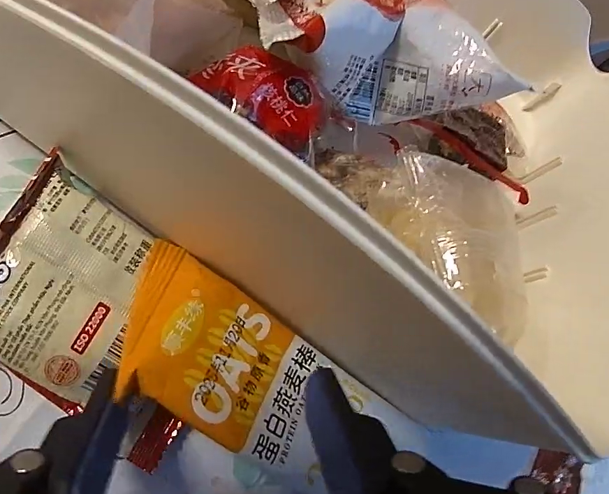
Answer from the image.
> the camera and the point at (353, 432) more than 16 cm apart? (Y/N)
N.
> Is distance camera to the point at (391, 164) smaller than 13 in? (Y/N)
Y.
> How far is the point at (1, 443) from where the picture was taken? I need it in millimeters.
86 mm.
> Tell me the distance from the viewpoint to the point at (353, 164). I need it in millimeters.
149 mm.
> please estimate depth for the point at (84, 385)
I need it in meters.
0.099 m.
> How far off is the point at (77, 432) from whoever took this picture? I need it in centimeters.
7.4 cm.
